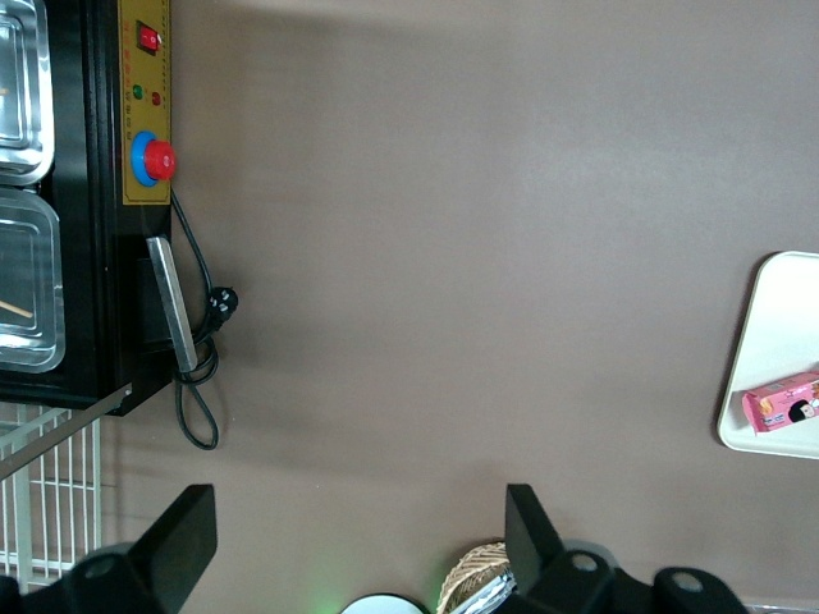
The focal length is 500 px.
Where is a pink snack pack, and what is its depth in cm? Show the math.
Pixel: (786, 402)
Opposite edges: (777, 380), (791, 424)
Size in the image = √((791 − 777)² + (424 − 380)²) = 46 px
Real size ≈ 5.2 cm
Depth = focal length × real size ÷ size in the image = 500 × 5.2 ÷ 46 = 56.5 cm
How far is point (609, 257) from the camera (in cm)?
59.5
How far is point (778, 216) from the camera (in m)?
0.575
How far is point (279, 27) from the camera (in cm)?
56.3
